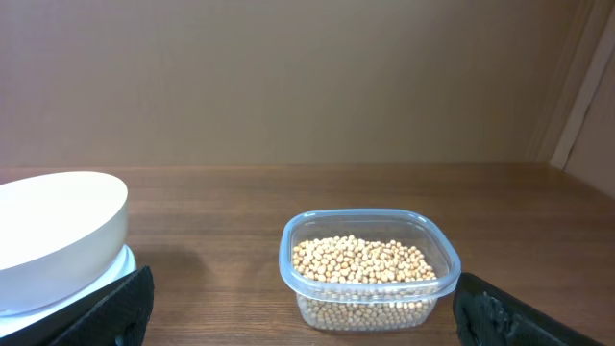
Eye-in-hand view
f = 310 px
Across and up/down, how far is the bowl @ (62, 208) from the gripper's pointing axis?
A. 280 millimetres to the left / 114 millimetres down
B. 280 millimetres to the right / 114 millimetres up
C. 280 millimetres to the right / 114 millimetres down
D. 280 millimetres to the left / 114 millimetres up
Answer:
A
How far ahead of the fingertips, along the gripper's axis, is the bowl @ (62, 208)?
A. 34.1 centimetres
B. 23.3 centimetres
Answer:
B
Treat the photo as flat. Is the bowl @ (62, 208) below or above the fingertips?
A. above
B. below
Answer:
A
